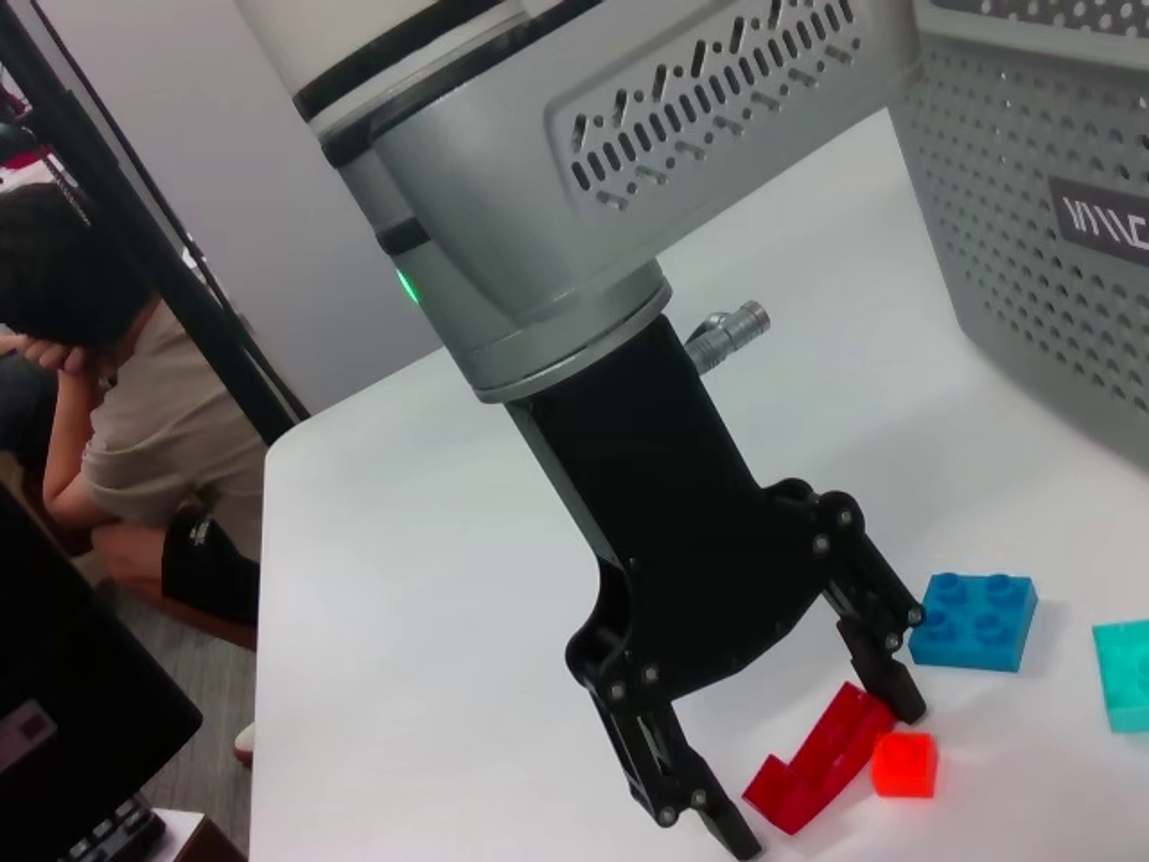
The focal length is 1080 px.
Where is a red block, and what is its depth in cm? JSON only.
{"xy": [823, 753], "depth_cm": 32.4}
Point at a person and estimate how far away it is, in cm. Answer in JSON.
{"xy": [108, 404], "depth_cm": 136.0}
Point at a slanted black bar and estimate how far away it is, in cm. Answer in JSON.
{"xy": [144, 227], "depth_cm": 96.6}
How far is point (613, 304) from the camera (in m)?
0.234
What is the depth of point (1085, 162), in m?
0.301
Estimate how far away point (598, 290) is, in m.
0.221
